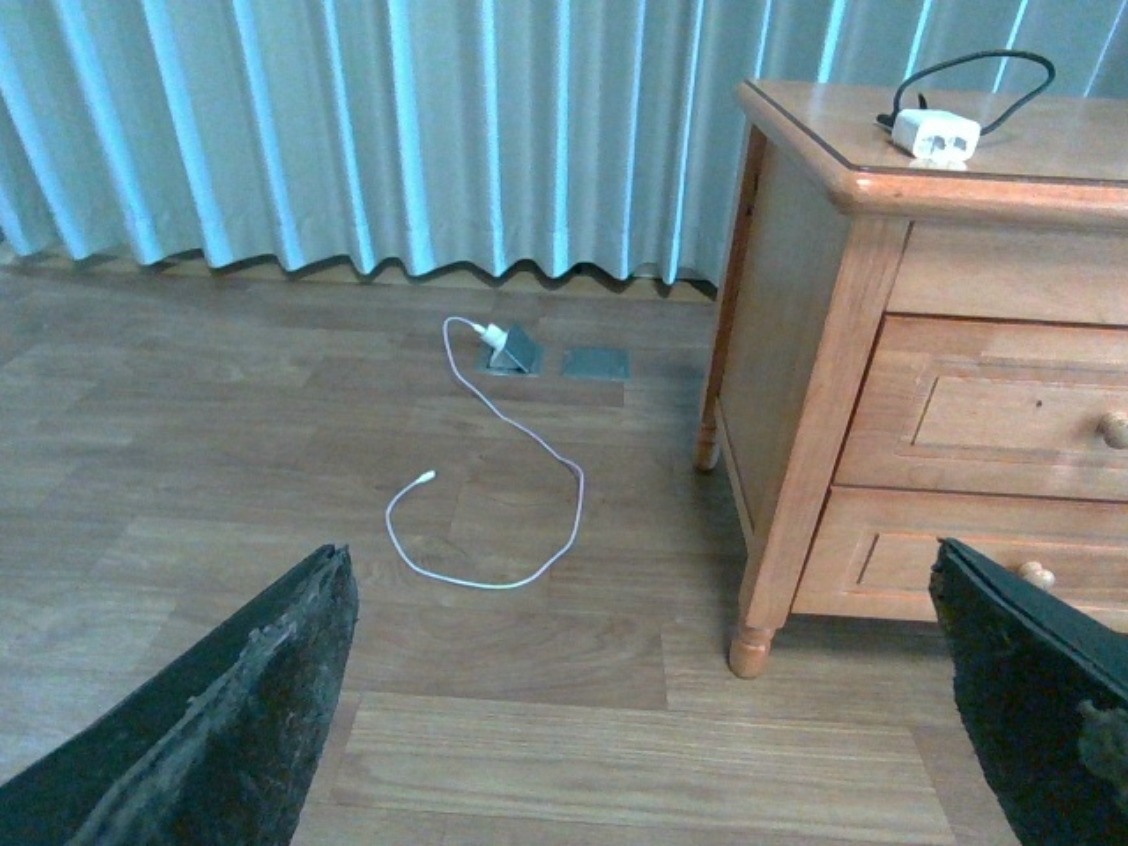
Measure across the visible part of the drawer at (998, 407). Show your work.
Physical span ≈ 18.1 cm
Edges: (861, 400), (1108, 414)
Span in the image = √((1108 - 861)² + (414 - 400)²) = 247 px
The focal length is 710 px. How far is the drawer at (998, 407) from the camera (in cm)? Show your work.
Distance = focal length × physical span / span in the image = 710 × 18.1 / 247 = 52.0 cm
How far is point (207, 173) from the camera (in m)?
1.435
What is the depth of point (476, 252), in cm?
155.5
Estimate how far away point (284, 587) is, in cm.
8.4
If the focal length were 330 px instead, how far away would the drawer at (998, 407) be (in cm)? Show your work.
Distance = focal length × physical span / span in the image = 330 × 18.1 / 247 = 24.2 cm
